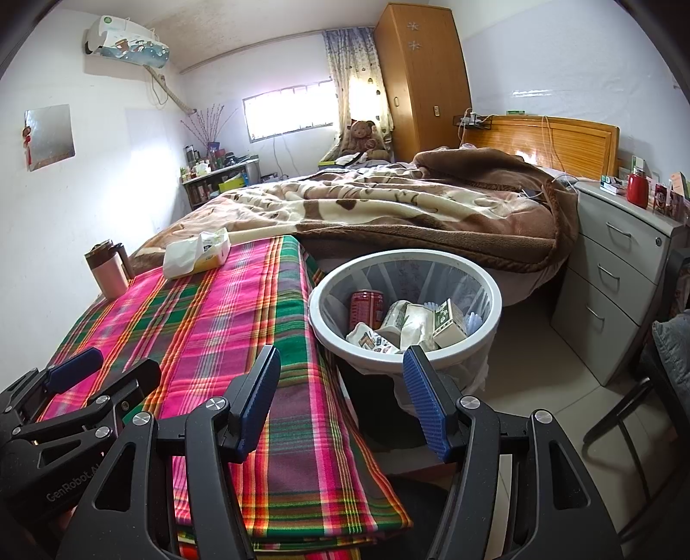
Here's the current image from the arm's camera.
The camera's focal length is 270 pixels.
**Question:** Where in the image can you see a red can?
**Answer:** (x=367, y=304)

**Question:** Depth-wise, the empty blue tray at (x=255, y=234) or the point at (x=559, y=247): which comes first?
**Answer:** no empty blue tray visible

